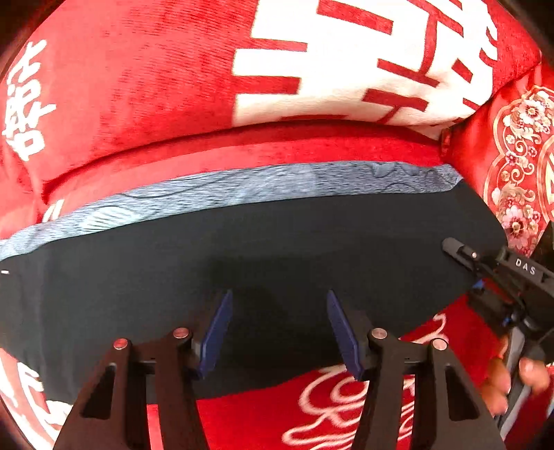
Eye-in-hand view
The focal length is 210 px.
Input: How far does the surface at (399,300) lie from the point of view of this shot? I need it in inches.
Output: I'd say 5.4 inches.
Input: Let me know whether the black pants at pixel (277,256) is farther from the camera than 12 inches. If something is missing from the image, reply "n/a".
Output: nope
